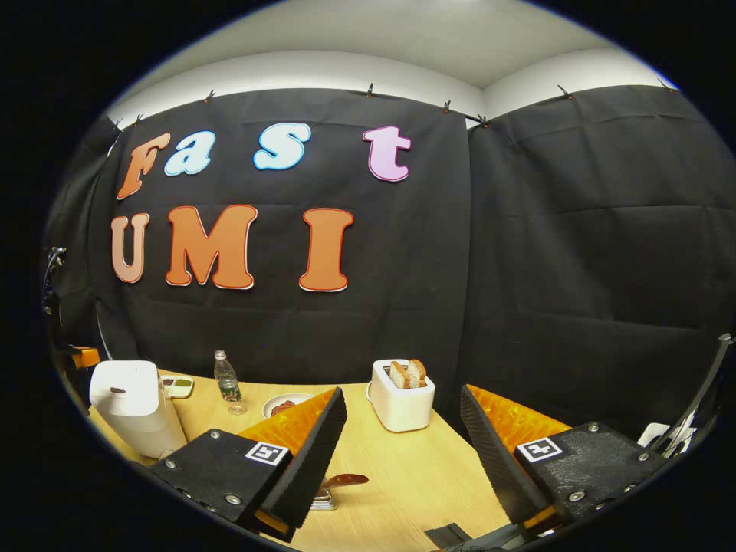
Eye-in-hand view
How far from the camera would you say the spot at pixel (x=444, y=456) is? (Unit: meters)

0.367 meters.

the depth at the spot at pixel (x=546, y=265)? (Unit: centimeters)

61.8 centimeters.

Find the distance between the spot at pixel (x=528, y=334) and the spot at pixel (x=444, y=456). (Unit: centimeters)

50.6 centimeters.

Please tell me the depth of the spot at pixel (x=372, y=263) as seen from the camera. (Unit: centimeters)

83.8 centimeters.

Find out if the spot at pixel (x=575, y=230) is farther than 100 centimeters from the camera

Nope.

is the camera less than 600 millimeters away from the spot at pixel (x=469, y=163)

Nope.

